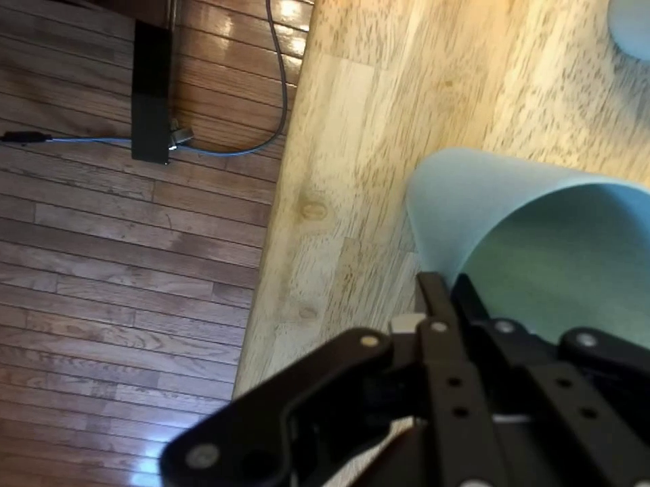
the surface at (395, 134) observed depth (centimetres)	28.3
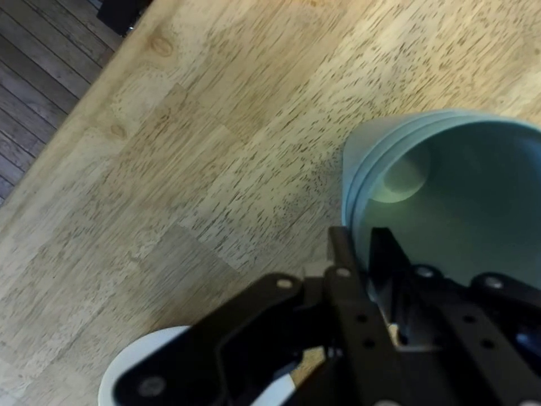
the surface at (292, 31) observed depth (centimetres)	27.8
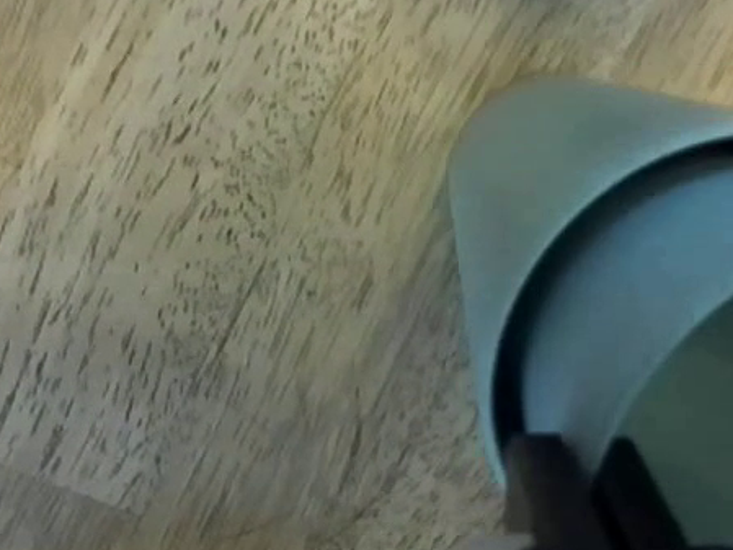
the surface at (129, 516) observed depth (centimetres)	34.8
